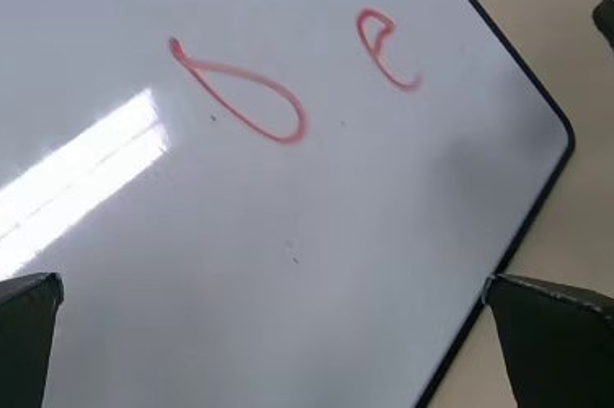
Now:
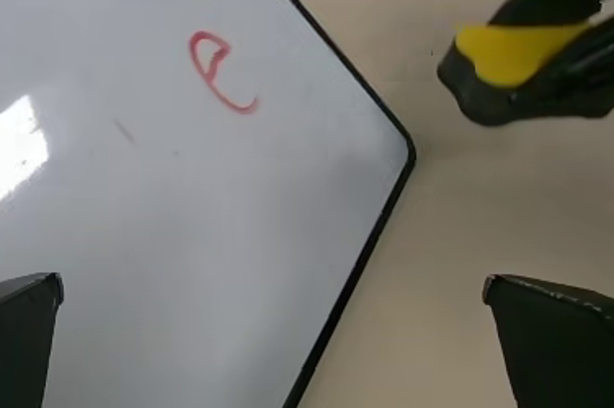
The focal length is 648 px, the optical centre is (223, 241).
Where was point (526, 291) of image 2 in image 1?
on the gripper
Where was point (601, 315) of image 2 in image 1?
on the gripper
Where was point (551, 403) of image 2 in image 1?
on the gripper
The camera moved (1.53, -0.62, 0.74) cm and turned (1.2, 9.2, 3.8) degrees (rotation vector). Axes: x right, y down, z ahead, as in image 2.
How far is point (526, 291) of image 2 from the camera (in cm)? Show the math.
Same point in image 1: it moves with the camera, so can't triangulate
Depth ~ 9.5 cm
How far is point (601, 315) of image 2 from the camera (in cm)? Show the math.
Same point in image 1: it moves with the camera, so can't triangulate
Depth ~ 7.5 cm
